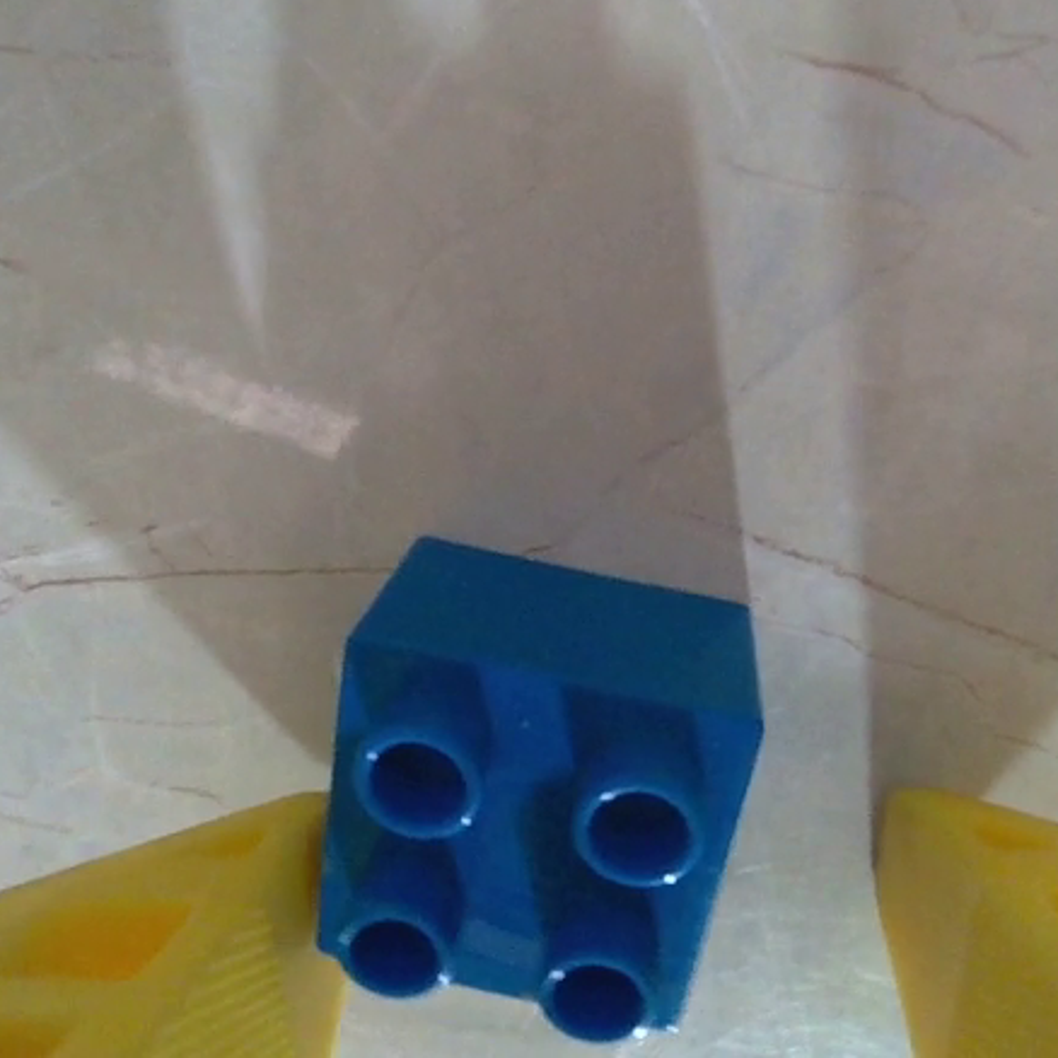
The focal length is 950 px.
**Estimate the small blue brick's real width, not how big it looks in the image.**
Just about 1.1 inches.

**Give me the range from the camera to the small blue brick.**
Roughly 2.6 inches.

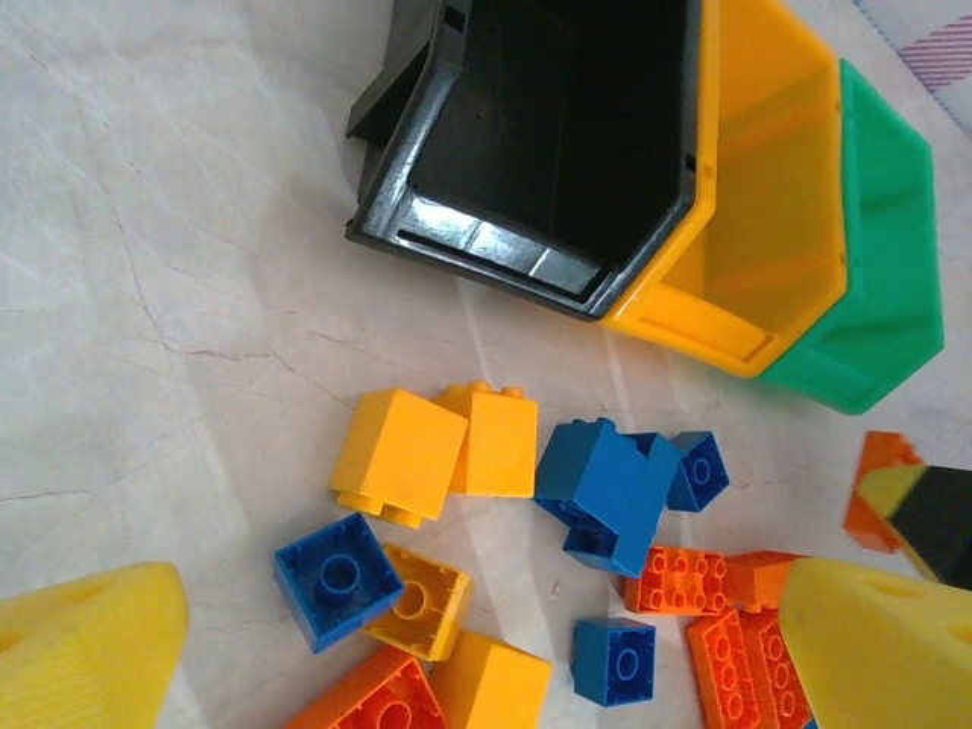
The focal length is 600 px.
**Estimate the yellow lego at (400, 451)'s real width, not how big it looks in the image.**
Just about 1.6 inches.

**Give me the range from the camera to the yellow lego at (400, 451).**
Roughly 8.0 inches.

